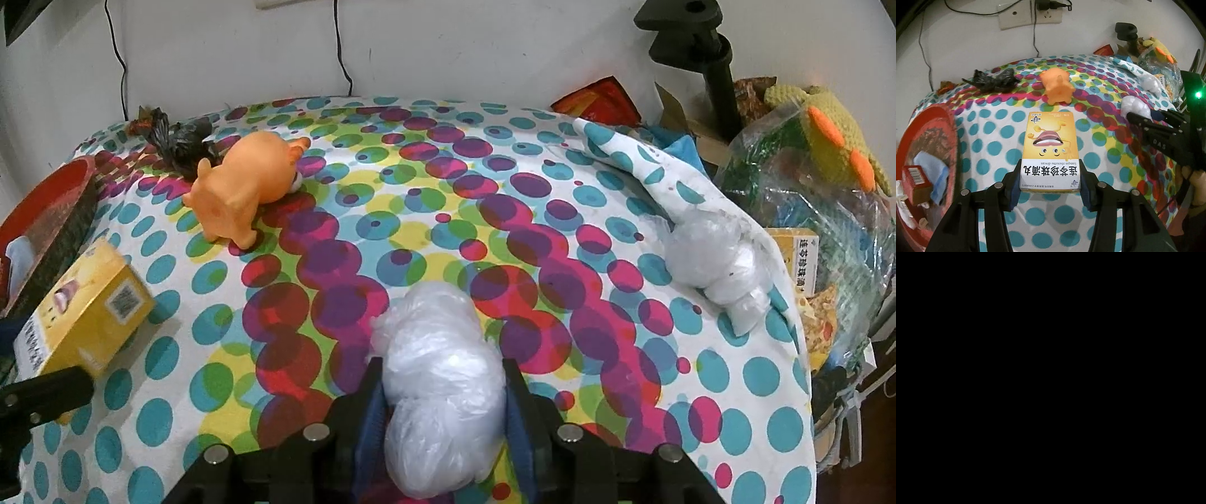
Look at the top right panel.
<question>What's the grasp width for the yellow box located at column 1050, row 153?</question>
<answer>2.1 inches.</answer>
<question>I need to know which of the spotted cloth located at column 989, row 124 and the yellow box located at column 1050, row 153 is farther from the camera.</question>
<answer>The spotted cloth.</answer>
